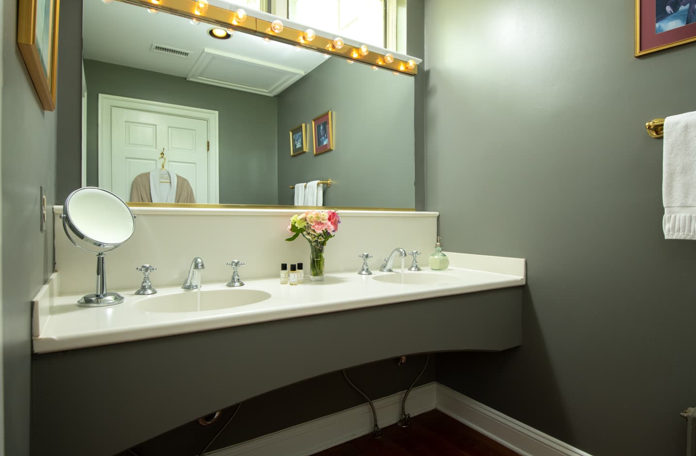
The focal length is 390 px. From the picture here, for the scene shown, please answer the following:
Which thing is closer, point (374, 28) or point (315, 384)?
point (315, 384)

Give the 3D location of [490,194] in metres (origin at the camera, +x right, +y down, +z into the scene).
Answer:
(0.64, -0.15, 1.74)

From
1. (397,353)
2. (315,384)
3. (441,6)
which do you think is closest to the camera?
(397,353)

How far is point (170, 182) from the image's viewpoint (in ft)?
4.83

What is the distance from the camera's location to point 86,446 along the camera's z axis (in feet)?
2.67

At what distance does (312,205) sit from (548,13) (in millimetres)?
1241

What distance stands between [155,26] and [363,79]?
955 millimetres

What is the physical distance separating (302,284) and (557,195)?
1.03 m

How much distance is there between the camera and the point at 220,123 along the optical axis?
1.59 meters

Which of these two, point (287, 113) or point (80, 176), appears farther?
point (287, 113)

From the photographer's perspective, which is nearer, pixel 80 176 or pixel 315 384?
pixel 80 176

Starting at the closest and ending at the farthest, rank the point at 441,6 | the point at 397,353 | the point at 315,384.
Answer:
the point at 397,353, the point at 315,384, the point at 441,6

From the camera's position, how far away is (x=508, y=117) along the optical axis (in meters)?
1.66

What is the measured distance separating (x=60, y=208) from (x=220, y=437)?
3.26 ft

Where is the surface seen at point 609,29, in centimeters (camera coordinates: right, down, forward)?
(90, -68, 132)

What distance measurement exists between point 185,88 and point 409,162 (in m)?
1.13

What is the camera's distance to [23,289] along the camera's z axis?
69 centimetres

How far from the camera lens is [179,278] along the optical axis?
1.42 m

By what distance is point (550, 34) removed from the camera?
150cm

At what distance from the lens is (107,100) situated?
1.40 meters

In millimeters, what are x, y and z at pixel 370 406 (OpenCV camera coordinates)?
(108, 844, 1819)

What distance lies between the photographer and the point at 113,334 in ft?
2.75

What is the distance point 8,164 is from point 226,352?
2.00 ft
